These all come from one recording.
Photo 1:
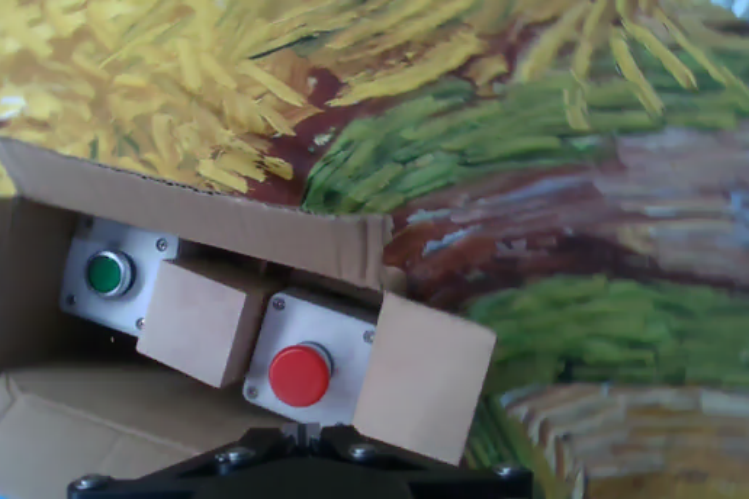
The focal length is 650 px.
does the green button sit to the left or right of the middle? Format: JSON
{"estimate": "left"}
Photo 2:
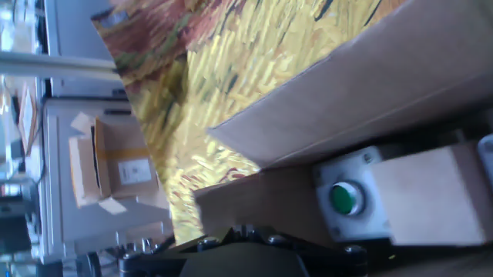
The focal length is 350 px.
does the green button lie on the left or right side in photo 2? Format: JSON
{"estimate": "right"}
